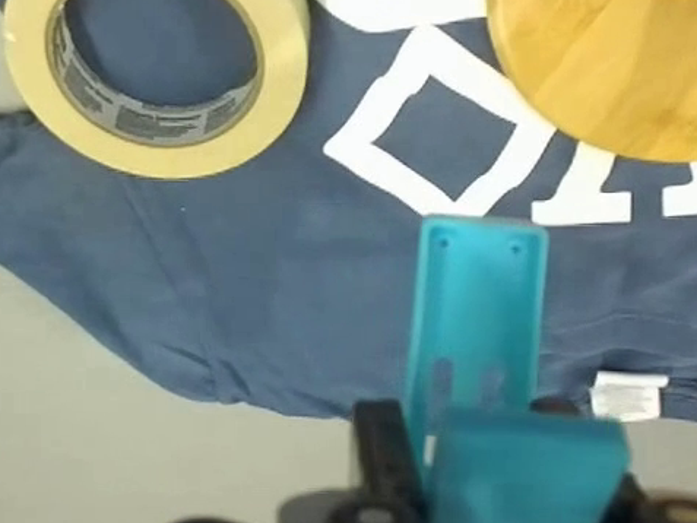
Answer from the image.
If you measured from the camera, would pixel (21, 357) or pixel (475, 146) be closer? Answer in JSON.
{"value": "pixel (475, 146)"}

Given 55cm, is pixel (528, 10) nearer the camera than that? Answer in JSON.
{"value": true}

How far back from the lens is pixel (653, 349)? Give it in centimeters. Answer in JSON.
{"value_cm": 53}

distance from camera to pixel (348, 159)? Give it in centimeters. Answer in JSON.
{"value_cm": 46}

